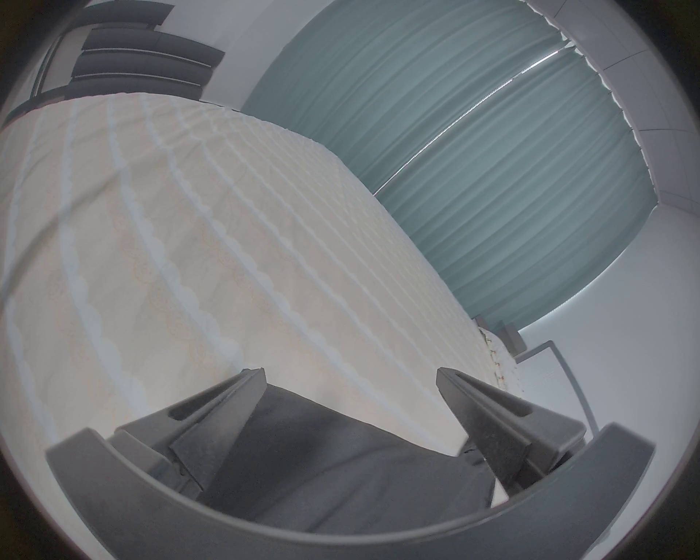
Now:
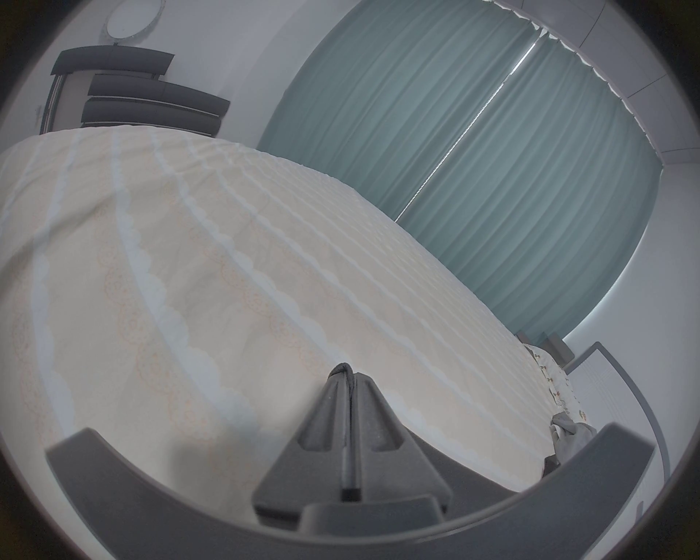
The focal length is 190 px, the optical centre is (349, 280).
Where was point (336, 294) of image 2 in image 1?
[288, 257]
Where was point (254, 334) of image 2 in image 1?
[223, 280]
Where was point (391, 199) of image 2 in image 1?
[374, 171]
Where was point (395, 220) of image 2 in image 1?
[374, 193]
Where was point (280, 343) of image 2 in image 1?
[240, 287]
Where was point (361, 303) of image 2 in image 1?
[308, 266]
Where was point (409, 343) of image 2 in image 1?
[344, 301]
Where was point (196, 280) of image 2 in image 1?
[185, 242]
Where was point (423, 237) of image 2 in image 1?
[399, 213]
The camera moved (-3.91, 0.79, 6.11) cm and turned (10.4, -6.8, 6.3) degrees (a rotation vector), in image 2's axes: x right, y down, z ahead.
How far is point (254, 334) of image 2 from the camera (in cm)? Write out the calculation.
Match in image 1: (223, 280)
Lens distortion: too large to triangulate
Depth ≈ 11.2 cm
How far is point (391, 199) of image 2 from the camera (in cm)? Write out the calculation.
Match in image 1: (374, 171)
Lens distortion: too large to triangulate
Depth ≈ 131.3 cm
